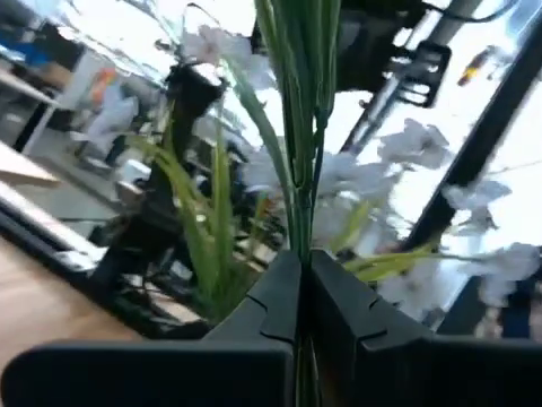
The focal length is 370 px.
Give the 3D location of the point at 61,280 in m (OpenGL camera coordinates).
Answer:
(-0.316, -0.117, -0.546)

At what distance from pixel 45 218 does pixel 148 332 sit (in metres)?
0.36

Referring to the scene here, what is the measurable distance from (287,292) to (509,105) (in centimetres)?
52.4

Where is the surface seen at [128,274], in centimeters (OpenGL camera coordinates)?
(-21.6, -10.7, -55.0)

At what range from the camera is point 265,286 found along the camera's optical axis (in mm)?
80

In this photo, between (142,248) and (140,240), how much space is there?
13mm

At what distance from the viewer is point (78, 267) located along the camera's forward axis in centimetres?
56.3

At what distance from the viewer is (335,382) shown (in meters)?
0.07

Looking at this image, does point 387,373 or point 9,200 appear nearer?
point 387,373

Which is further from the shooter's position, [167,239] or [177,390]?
[167,239]

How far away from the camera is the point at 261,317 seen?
0.215 ft

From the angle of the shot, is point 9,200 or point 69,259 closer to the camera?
point 69,259

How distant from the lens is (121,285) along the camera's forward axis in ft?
1.82

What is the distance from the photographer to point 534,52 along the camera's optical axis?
477 mm

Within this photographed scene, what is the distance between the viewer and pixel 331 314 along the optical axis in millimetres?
75

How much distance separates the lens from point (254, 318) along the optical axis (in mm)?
66

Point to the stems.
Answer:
[297,136]

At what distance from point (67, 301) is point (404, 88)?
19.81 inches
